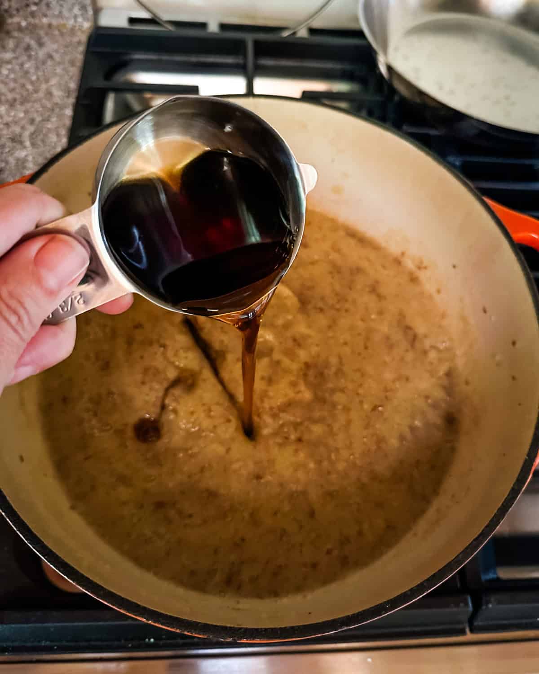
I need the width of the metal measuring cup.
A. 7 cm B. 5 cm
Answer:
A
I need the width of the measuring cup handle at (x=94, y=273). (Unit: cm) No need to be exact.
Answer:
3 cm.
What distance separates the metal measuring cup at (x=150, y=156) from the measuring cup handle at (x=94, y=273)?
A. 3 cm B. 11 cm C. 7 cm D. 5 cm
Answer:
D
